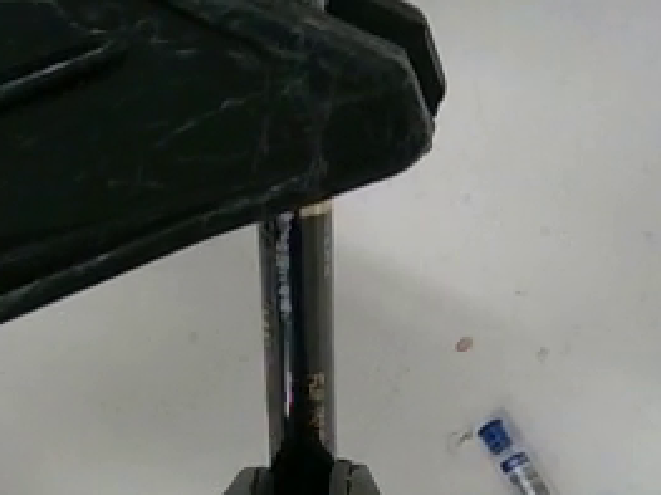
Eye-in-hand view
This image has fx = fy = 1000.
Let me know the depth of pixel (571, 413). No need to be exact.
27 centimeters
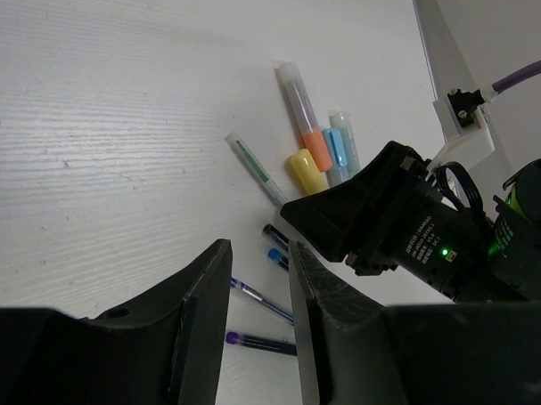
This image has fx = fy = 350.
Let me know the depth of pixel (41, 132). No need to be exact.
21 centimeters
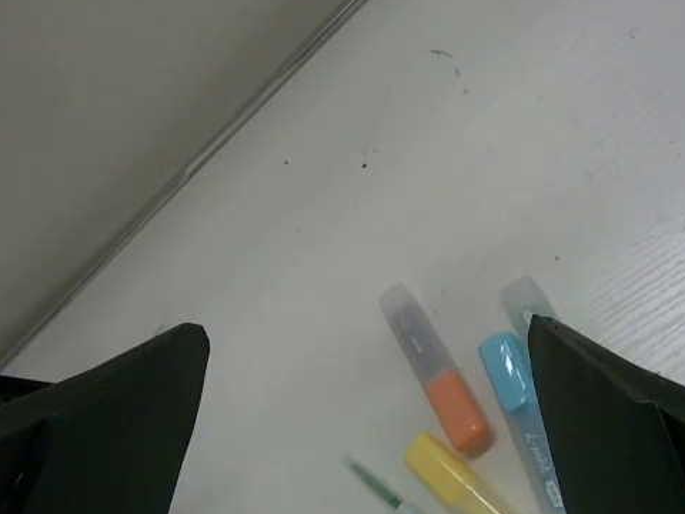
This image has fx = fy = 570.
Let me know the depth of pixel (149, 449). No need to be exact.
12 centimeters
